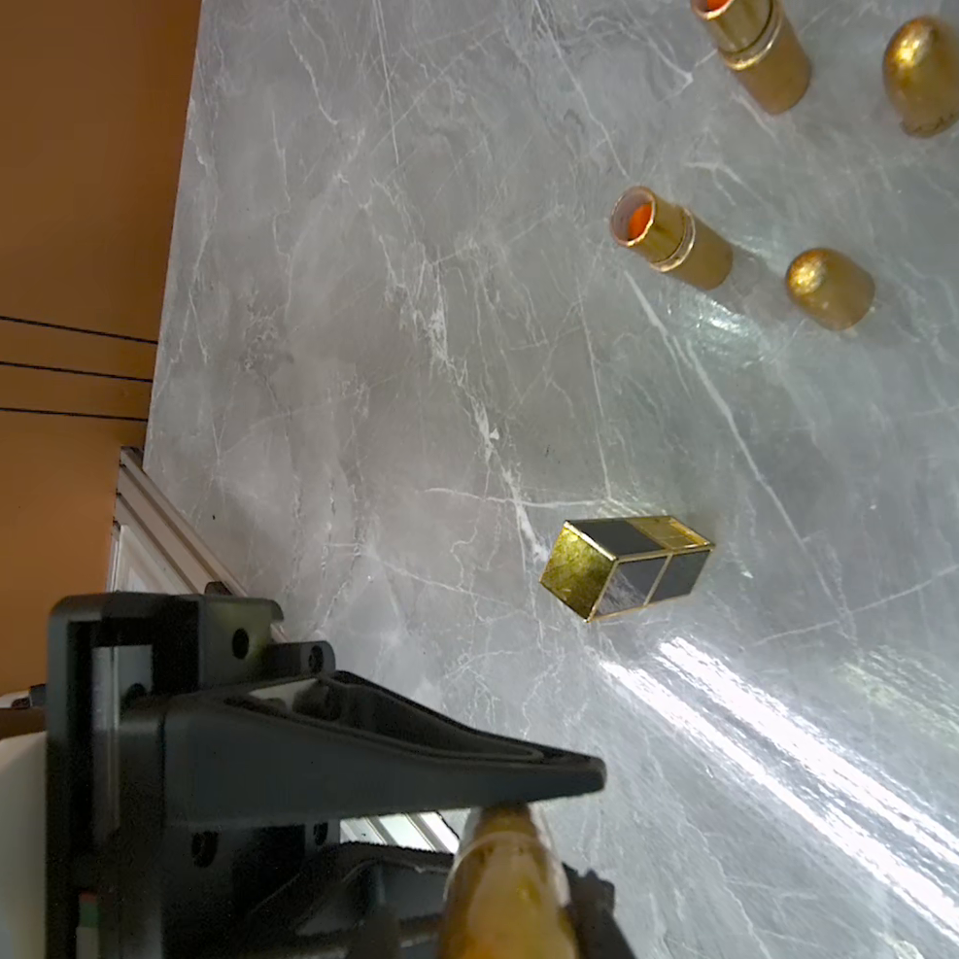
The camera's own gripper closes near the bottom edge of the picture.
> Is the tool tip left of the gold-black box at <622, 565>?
Yes.
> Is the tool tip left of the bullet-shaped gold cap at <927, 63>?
Yes.
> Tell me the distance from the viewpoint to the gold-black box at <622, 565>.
20.3 centimeters.
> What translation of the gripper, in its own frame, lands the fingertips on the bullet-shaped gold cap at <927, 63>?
11.6 centimeters to the right, 12.2 centimeters up, 15.1 centimeters forward.
